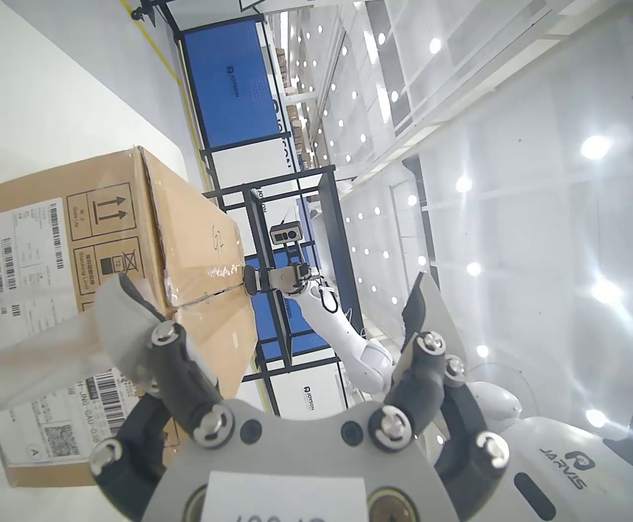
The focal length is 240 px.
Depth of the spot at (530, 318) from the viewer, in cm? It's roughly 382.2 centimeters from the lens.
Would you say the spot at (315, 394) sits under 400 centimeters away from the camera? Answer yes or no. yes
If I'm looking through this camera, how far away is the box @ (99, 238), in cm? It's 15.6 centimeters away.
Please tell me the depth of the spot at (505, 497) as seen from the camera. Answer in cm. It's about 28.8 centimeters away.
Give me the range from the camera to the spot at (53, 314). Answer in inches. It's 6.0 inches away.
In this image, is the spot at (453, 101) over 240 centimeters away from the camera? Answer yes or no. yes
